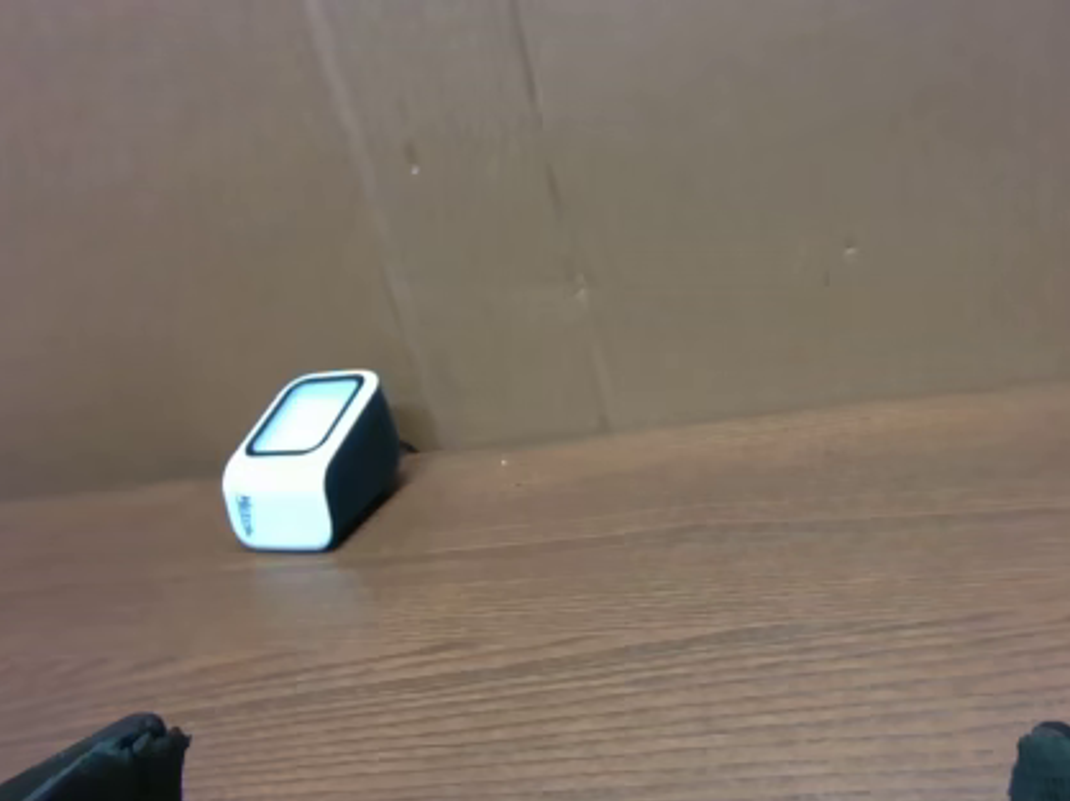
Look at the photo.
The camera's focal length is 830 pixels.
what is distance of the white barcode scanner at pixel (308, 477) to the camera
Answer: 21.7 in
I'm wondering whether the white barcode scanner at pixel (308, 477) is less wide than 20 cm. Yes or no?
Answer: yes
